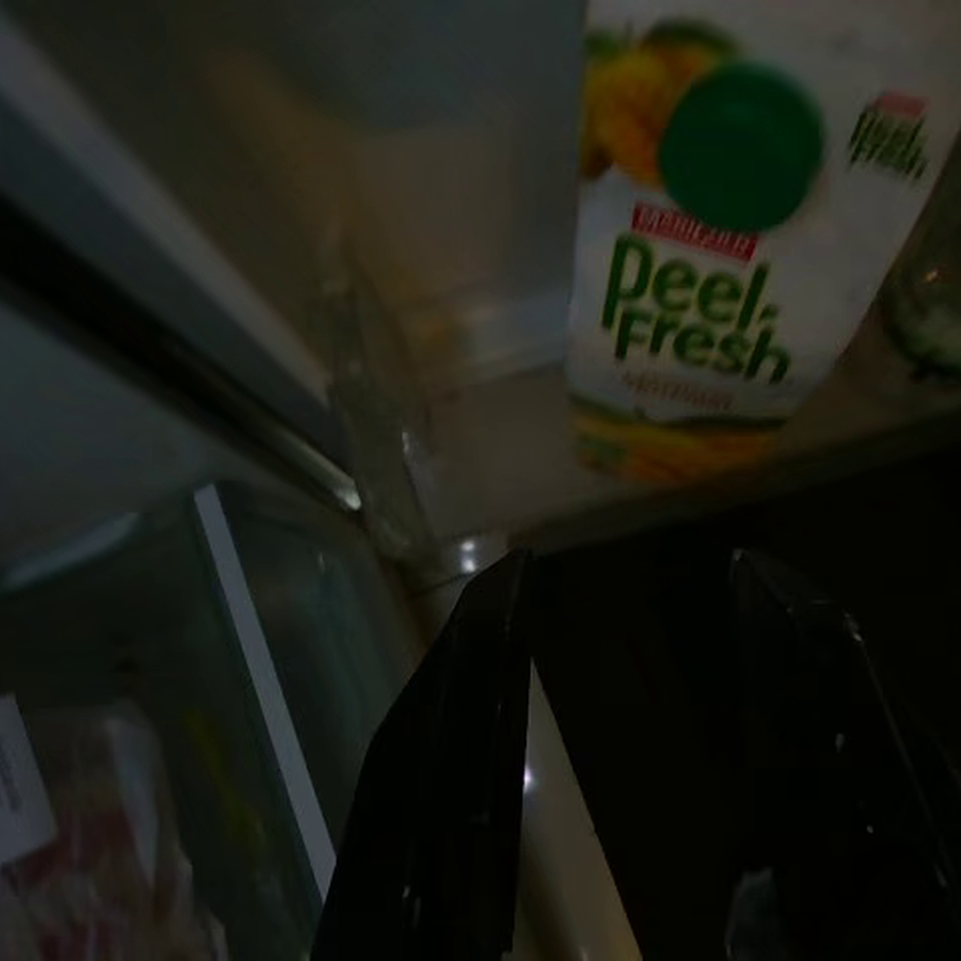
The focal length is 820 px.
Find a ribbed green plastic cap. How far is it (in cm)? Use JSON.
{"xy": [755, 119], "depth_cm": 13.4}
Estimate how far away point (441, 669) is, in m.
0.083
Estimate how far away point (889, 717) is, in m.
0.073
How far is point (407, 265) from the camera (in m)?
0.331
